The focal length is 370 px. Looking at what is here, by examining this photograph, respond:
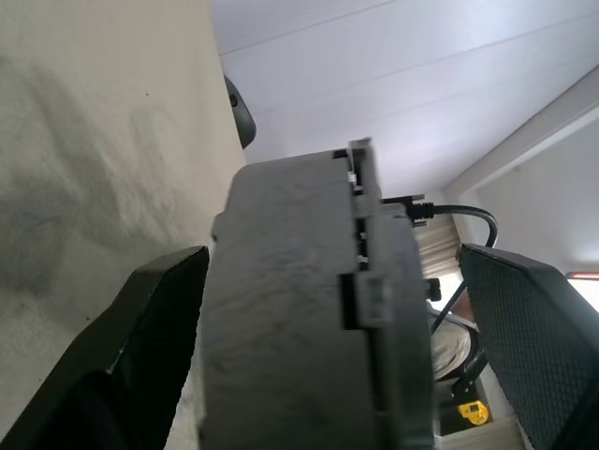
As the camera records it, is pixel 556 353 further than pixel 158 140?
No

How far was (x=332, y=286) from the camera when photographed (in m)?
0.074

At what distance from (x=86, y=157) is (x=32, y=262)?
76mm

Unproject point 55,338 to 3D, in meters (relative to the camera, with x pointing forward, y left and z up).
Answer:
(0.141, 0.097, -0.044)

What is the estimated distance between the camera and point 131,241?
0.219 meters

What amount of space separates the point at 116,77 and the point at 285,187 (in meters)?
0.229

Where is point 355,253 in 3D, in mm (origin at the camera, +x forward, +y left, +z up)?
(78, -12, -5)

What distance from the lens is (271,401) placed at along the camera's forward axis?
6.5 centimetres

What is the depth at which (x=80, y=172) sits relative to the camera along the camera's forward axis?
18.7cm

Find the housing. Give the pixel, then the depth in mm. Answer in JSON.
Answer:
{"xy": [299, 308], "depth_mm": 72}

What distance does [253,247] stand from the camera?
80mm

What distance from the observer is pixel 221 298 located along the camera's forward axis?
75 millimetres

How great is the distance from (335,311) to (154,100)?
305 millimetres

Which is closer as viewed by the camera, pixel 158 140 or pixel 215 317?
pixel 215 317

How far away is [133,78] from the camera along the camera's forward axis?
0.921 feet

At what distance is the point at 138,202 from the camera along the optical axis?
9.46 inches

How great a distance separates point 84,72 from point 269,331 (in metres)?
0.220

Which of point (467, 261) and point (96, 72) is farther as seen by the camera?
point (96, 72)
